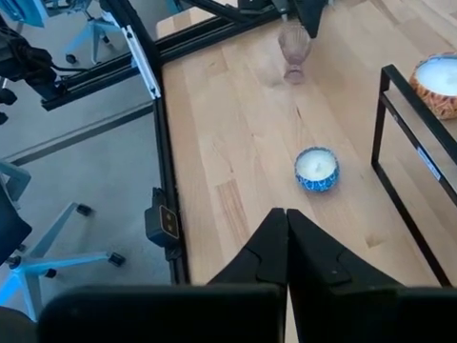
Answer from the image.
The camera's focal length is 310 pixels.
What does the small blue patterned candle located at x=318, y=170 measure across, in centimeters? Answer: Roughly 6.0 cm
what depth is the small blue patterned candle located at x=318, y=170 at
Answer in centimeters. Answer: Roughly 43.4 cm
